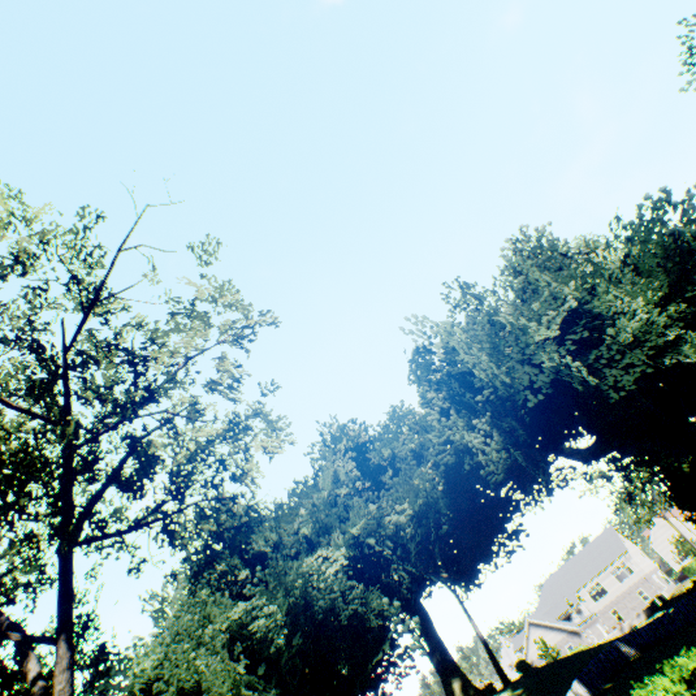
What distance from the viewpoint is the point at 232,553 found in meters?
17.6

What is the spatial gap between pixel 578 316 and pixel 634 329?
2.66m

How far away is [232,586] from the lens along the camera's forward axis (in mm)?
32449

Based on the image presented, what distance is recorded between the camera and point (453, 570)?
124ft

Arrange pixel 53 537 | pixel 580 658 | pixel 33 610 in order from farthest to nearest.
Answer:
pixel 580 658, pixel 33 610, pixel 53 537

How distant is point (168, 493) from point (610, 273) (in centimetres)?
2428

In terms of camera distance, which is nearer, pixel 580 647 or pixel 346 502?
pixel 346 502

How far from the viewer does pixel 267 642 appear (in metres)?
29.4

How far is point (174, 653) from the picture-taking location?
26734 millimetres

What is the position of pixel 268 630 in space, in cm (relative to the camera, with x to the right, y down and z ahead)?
(-573, 2084, 3026)

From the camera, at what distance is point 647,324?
1873cm

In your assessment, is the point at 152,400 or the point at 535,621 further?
the point at 535,621

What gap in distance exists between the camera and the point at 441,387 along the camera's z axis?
30646mm

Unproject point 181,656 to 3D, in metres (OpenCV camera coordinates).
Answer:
(-10.07, 18.86, 25.21)

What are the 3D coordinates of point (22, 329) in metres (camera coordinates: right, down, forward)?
(-9.26, -0.49, 12.26)

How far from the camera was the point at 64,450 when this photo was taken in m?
13.6

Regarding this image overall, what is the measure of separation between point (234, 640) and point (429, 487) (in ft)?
59.6

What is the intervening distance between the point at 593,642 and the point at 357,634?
45.9 metres

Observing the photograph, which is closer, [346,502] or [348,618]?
[348,618]

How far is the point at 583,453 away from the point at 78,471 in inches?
1131

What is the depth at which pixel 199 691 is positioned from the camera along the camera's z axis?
80.6 feet

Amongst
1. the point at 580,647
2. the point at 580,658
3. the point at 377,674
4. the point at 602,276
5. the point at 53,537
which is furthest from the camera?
the point at 580,647

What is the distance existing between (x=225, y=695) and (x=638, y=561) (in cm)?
6416
